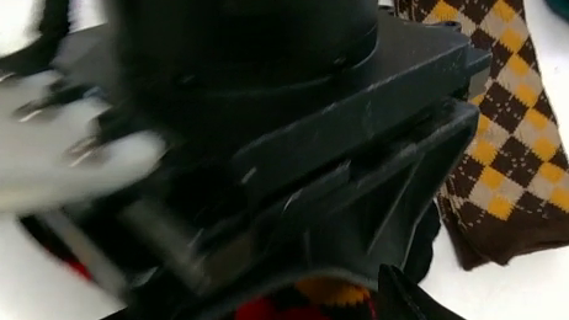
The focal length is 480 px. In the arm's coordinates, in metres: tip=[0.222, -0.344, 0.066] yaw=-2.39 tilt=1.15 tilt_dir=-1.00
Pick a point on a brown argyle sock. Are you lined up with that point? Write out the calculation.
Brown argyle sock: pixel (510, 201)
Spot straight below the gripper: (299, 273)
Error right in the image ≈ 0.122 m
Error up in the image ≈ 0.045 m
Image right, in the arm's axes = (cos(yaw), sin(yaw)) = (cos(-2.39), sin(-2.39)) = (-0.731, -0.683)
Image up, in the arm's axes = (-sin(yaw), cos(yaw)) = (0.683, -0.731)
Move = error right × image right + error up × image up = 0.122 × (-0.731, -0.683) + 0.045 × (0.683, -0.731) = (-0.058, -0.116) m
Goal = tip + move = (0.222, -0.344) + (-0.058, -0.116) = (0.164, -0.460) m
Distance to move = √((-0.058)² + (-0.116)²) = 0.130 m
Lined up (within 0.02 m)? 0.130 ≥ 0.02, so no
